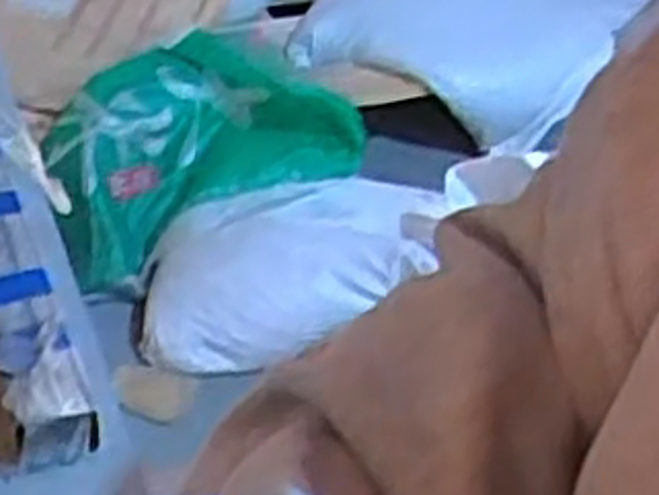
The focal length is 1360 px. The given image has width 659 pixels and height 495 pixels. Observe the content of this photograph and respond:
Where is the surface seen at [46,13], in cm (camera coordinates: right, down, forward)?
(-43.1, -35.7, 202.6)

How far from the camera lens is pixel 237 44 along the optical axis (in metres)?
2.003

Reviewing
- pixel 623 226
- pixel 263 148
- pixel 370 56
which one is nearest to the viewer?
pixel 623 226

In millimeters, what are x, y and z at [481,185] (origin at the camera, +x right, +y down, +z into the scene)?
(191, -79, 1754)

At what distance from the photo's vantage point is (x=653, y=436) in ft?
1.042

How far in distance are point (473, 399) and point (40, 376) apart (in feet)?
0.534

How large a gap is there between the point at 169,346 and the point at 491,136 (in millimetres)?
686

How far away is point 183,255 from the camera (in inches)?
69.85

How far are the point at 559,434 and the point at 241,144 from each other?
5.108ft

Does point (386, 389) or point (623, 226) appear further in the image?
point (386, 389)

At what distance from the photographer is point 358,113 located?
2.036m

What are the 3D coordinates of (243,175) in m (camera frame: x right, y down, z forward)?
(-0.118, -0.099, 1.859)

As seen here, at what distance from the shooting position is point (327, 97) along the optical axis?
6.714 feet

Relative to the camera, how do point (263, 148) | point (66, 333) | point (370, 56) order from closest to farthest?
point (66, 333) < point (263, 148) < point (370, 56)

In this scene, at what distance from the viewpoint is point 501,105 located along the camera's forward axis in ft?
6.989

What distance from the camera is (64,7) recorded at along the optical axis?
2027 millimetres

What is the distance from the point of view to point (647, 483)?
323 mm

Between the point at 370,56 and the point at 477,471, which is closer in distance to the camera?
the point at 477,471

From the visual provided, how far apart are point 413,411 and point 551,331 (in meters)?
0.045

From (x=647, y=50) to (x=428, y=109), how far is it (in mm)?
1766

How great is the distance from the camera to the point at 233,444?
44.0 cm

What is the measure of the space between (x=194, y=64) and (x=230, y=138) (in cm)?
12.1

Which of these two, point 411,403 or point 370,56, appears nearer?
point 411,403
